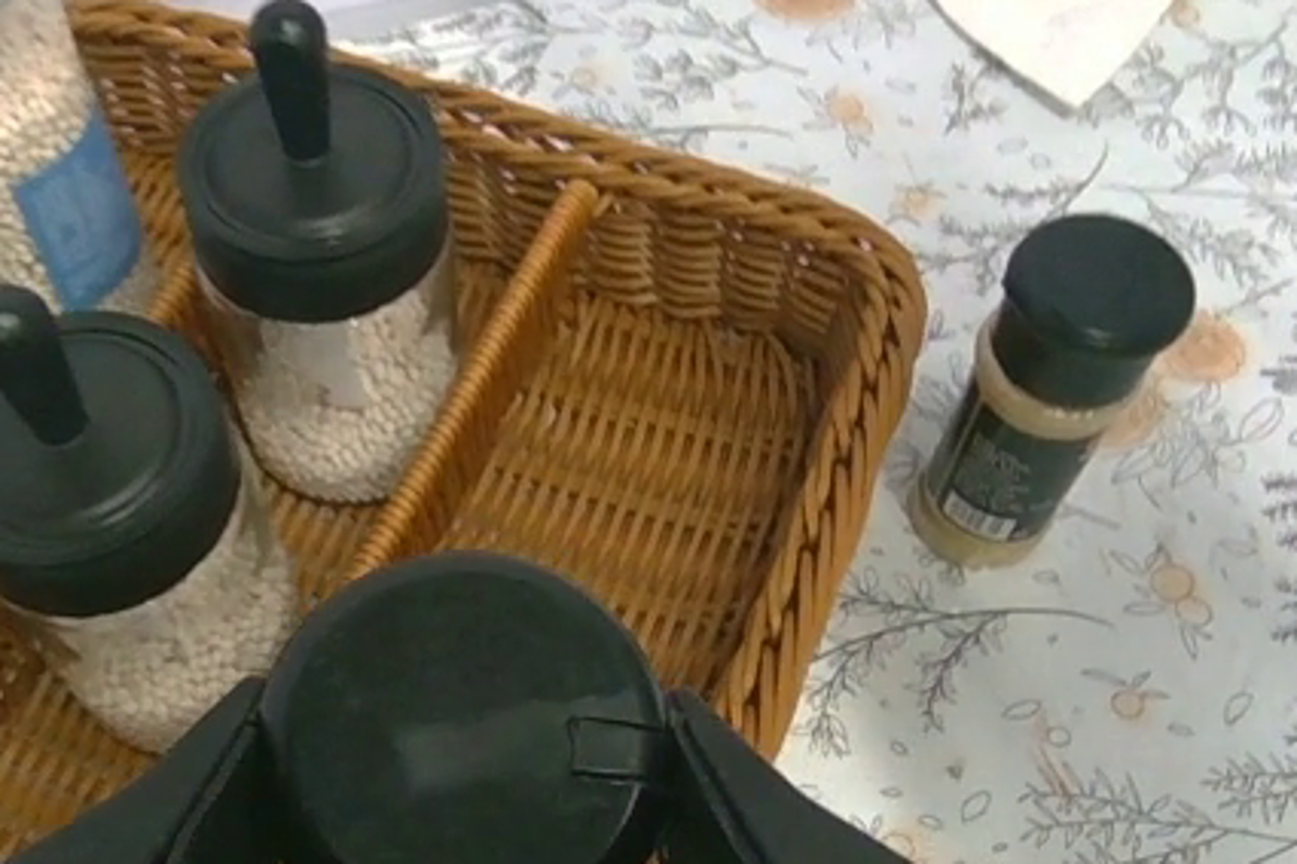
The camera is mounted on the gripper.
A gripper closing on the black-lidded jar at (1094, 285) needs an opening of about 3.6 cm.
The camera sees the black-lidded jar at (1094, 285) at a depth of 29.3 cm.
